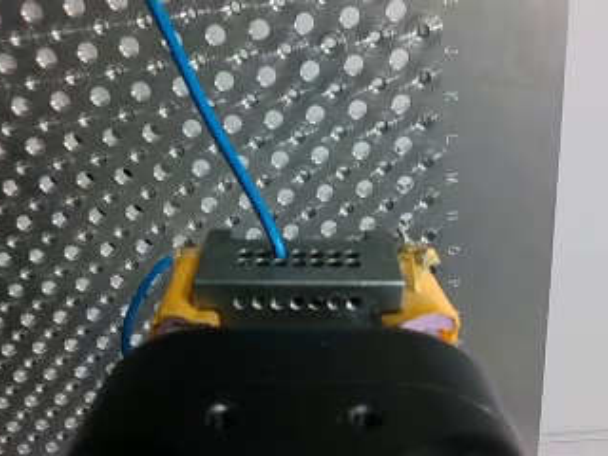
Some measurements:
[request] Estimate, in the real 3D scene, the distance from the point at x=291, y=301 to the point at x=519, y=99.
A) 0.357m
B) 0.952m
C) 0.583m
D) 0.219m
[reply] D
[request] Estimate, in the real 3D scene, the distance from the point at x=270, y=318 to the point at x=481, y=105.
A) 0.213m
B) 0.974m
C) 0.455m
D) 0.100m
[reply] A
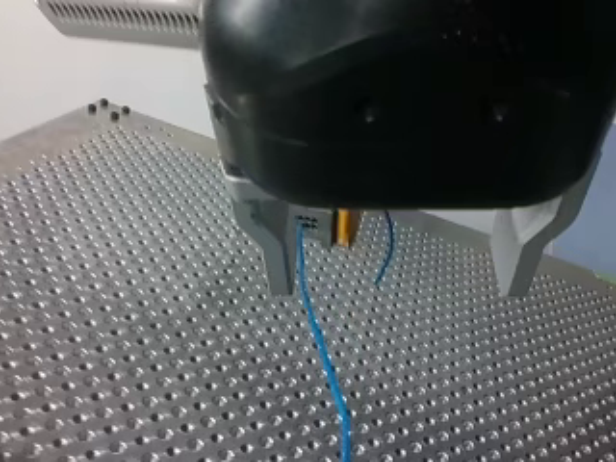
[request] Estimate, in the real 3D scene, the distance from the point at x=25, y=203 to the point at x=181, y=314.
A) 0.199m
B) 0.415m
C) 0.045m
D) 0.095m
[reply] A
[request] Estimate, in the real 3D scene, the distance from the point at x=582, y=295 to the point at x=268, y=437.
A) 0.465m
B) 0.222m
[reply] A
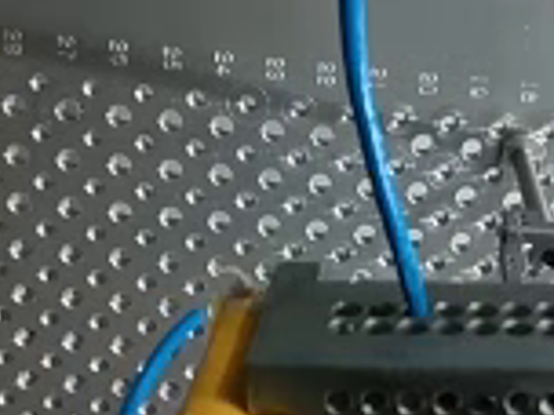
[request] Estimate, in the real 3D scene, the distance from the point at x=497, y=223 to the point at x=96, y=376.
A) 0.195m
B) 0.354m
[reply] A
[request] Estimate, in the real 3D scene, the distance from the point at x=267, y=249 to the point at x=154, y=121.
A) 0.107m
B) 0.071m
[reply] B
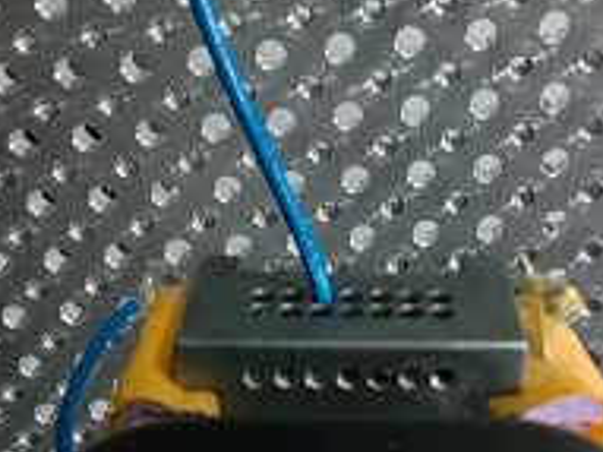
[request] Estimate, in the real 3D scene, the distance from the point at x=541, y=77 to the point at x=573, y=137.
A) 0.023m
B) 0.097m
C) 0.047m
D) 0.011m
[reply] A
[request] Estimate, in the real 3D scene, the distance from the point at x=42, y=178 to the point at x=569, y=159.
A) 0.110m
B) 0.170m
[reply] B
